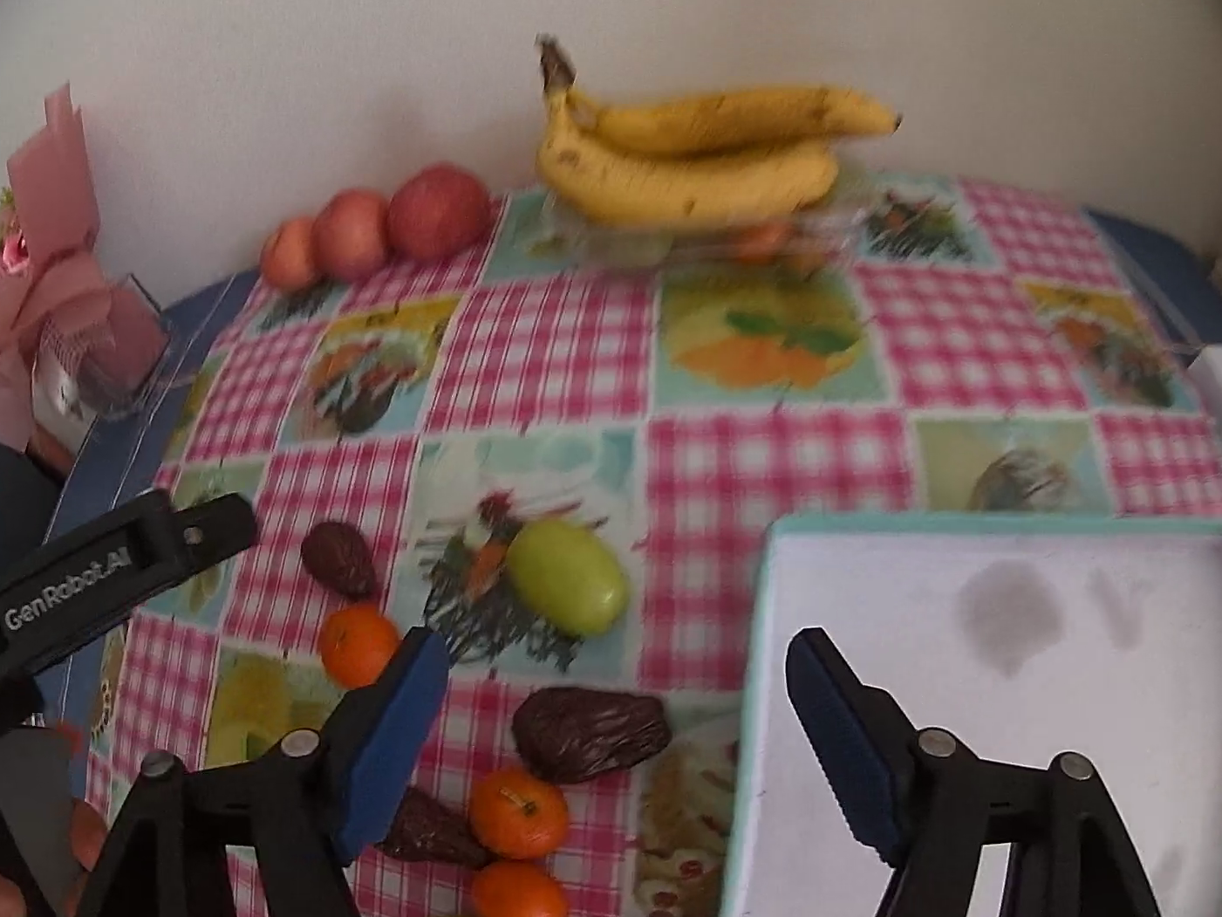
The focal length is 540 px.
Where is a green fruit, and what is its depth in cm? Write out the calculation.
Pixel: (559, 565)
Edge pixels: (516, 536), (620, 614)
Apparent size = sqrt((620 - 516)^2 + (614 - 536)^2) = 130 px
Physical size: about 4.8 cm
Distance from the camera = focal length * physical size / apparent size = 540 * 4.8 / 130 = 19.9 cm
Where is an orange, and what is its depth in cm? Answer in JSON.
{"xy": [520, 900], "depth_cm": 13.8}
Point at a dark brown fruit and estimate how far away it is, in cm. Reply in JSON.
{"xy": [573, 735], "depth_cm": 16.4}
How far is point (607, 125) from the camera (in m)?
0.25
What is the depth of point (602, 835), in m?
0.17
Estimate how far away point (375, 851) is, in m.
0.18
